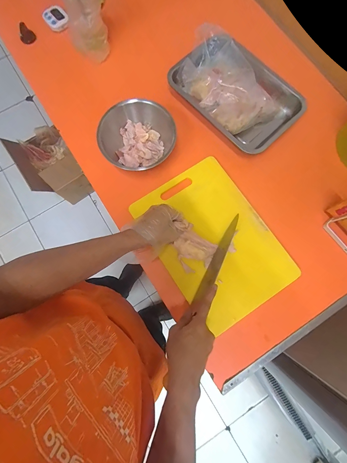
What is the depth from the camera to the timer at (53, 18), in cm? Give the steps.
Edge pixels: (48, 8), (65, 29)
Actual span parallel to the image plane ~ 7.5 cm
Apparent span = sqrt((65 - 48)**2 + (29 - 8)**2) = 27 px
Focal length ~ 220 px
Depth = focal length * actual span / apparent span = 220 * 7.5 / 27 = 61.1 cm
